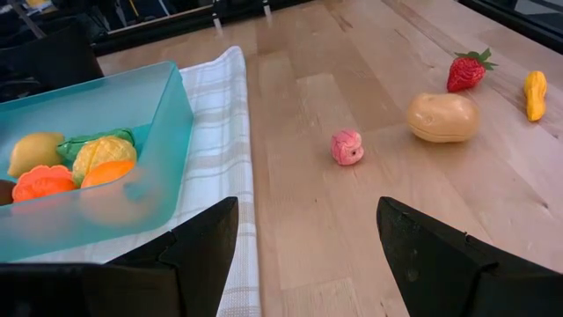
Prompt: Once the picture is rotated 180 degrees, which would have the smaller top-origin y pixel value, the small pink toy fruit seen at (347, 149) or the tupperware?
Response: the small pink toy fruit

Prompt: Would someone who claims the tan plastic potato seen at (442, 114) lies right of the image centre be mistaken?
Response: no

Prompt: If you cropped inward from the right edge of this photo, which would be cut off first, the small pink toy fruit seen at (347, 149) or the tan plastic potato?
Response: the tan plastic potato

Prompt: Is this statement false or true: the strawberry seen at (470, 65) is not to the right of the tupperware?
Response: false

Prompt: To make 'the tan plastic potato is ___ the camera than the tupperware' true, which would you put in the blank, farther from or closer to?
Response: closer to

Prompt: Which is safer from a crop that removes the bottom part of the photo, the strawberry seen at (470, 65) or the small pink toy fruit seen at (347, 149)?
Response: the strawberry

